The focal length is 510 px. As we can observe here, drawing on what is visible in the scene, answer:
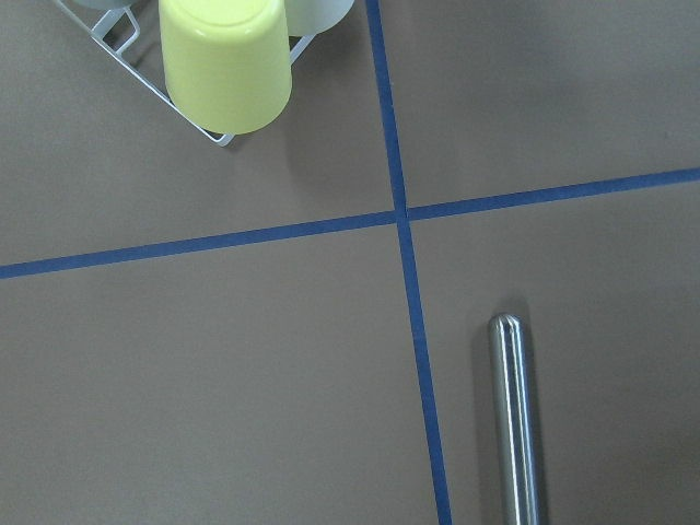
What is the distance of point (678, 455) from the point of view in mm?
375

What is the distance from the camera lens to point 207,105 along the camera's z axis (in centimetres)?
28.0

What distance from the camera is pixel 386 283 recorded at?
1.259 ft

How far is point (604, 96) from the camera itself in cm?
38.0

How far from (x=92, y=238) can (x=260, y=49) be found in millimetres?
228

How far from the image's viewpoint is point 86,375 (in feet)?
1.281

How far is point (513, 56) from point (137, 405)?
1.278 ft

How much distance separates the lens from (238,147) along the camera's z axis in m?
0.389

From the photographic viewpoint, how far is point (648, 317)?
377 mm

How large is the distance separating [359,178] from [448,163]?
0.225 feet

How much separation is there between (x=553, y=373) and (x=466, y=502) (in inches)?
4.58

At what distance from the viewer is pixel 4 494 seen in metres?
0.392

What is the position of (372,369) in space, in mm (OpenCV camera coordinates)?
(17, 78, 383)

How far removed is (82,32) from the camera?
0.393 m

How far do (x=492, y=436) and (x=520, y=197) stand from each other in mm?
180

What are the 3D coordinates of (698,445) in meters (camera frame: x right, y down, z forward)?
(0.258, 0.134, 0.375)

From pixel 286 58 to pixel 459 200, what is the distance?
17.1cm

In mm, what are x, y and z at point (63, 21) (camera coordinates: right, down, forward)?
(-223, -190, 394)
